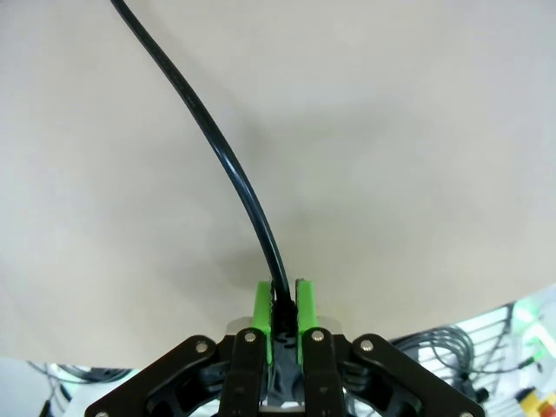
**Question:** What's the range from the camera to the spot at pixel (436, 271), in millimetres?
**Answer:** 214 millimetres.

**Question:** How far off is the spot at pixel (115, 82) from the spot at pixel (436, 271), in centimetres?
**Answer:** About 26.9 centimetres.

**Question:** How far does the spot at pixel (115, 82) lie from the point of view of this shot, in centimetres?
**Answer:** Looks like 18.6 centimetres.

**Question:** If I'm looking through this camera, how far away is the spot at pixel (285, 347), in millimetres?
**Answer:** Around 133 millimetres.

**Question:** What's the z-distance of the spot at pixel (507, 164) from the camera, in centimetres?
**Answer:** Depth: 19.0 centimetres.

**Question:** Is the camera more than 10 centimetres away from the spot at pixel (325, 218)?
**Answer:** Yep.

